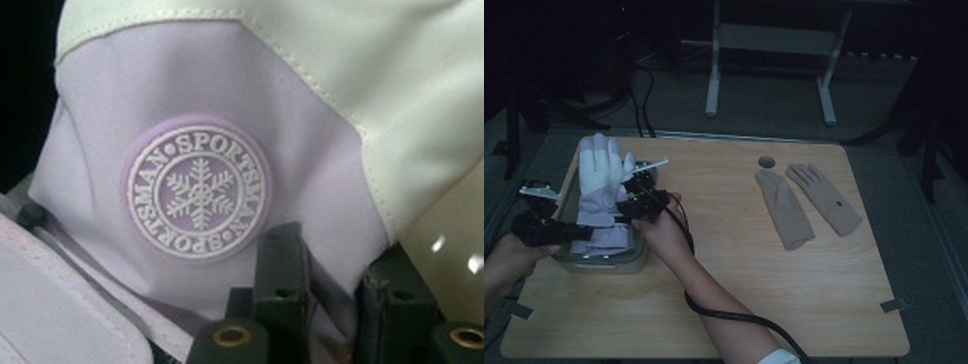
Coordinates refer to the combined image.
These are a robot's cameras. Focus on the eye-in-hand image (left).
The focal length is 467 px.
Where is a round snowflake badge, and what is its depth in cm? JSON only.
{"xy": [194, 191], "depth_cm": 8.9}
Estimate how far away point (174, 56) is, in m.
0.082
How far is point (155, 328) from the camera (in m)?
0.093
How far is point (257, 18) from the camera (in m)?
0.082
